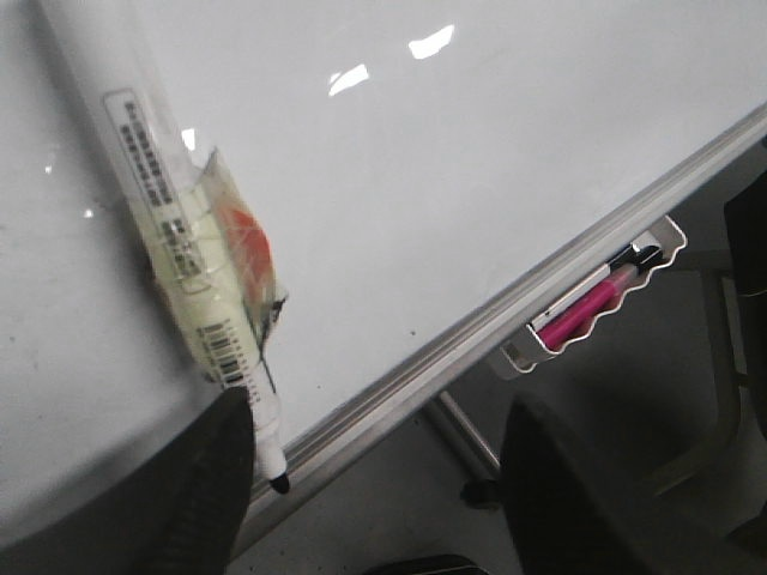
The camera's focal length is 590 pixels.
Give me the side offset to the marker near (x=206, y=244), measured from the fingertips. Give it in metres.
left: 0.040 m
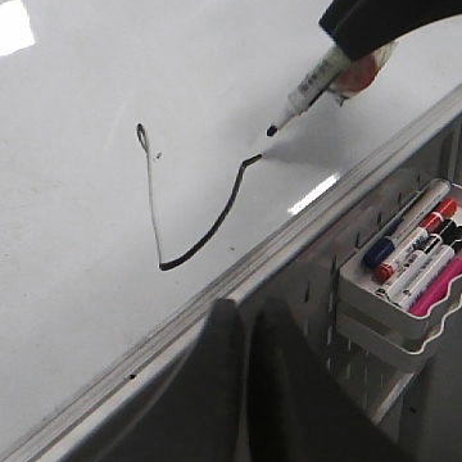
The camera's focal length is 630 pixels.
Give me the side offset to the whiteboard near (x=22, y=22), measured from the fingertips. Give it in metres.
left: 0.117 m
